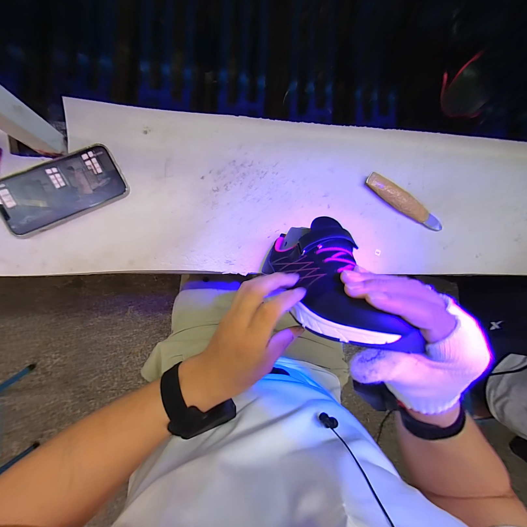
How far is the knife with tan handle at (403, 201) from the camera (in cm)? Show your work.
Edge pixels: (368, 175), (441, 230)
Physical size ≈ 16.2 cm
Apparent size = √((441 − 368)² + (230 − 175)²) = 91 px
Focal length ≈ 230 px
Distance = focal length × physical size / apparent size = 230 × 16.2 / 91 = 40.9 cm
